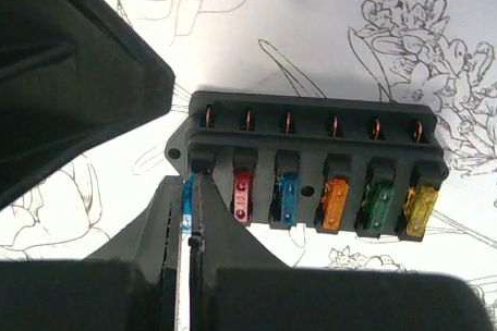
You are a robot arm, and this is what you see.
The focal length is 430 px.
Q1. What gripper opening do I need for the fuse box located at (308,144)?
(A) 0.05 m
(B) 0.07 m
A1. A

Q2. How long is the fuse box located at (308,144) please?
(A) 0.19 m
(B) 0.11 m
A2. B

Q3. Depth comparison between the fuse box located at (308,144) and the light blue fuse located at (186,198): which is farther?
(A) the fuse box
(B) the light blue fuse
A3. A

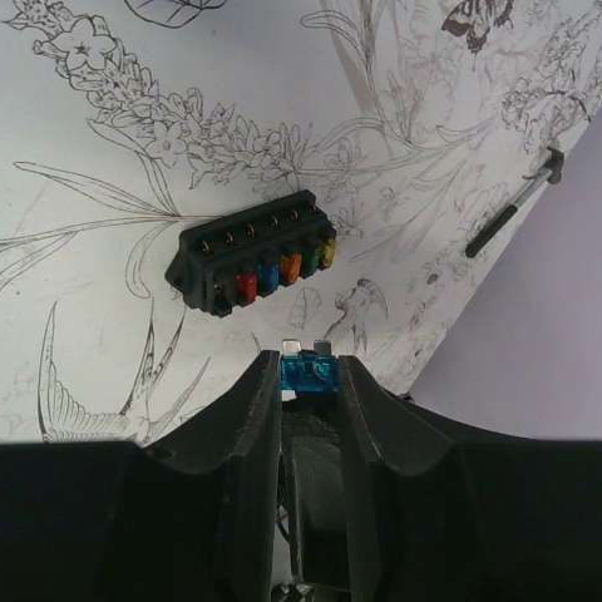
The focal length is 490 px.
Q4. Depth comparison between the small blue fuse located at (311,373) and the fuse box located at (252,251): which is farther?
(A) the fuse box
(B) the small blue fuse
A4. A

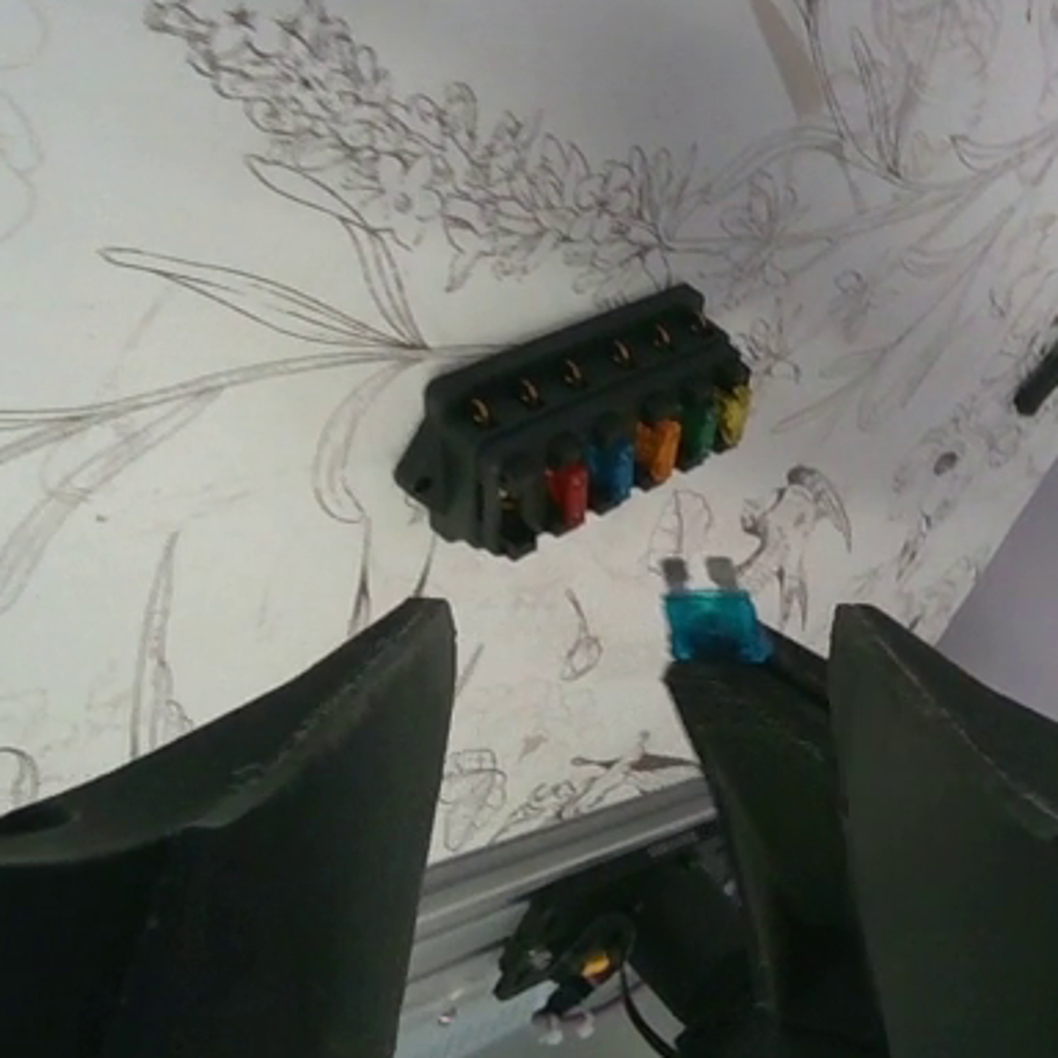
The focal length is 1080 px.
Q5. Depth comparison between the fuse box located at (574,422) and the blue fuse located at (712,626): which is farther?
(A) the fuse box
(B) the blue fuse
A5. A

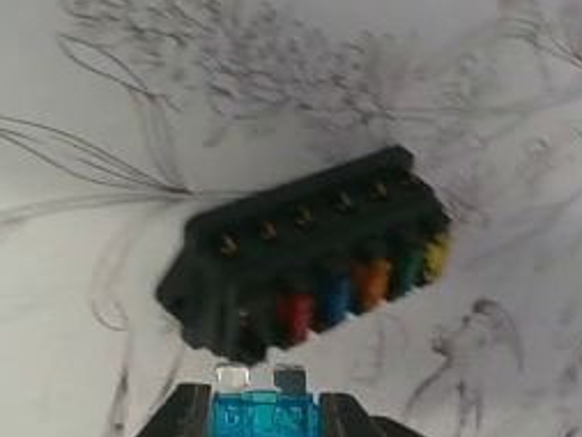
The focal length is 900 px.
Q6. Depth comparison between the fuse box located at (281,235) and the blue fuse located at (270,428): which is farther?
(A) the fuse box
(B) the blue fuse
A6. A

